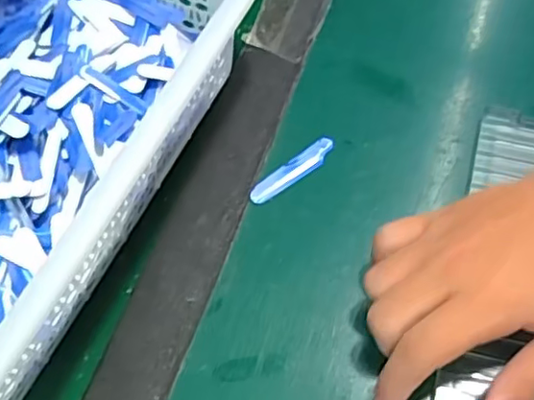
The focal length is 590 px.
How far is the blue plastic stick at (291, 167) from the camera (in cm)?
36.7
